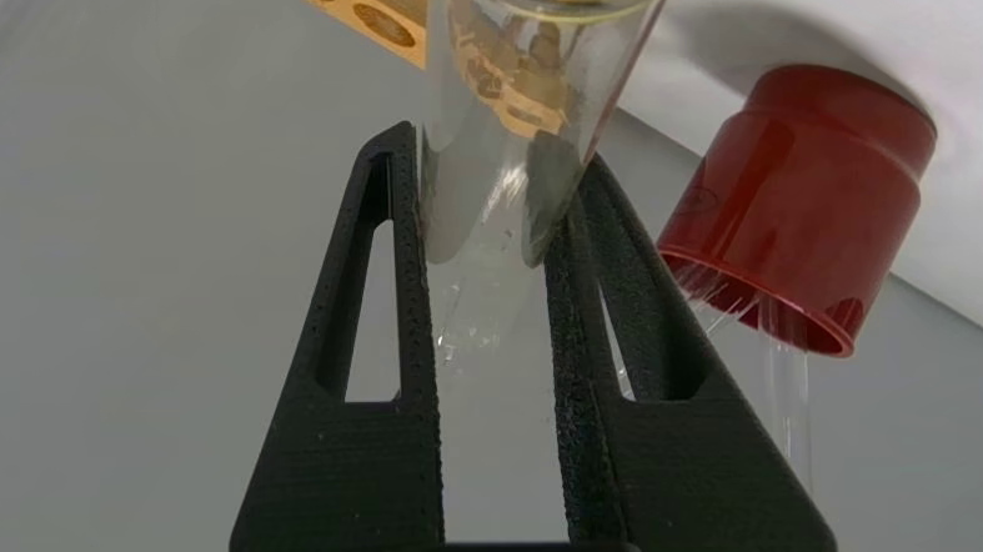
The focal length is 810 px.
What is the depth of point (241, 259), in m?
0.449
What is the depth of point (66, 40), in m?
0.452
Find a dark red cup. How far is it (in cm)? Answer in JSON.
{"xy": [800, 201], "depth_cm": 28.5}
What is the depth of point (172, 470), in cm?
43.9
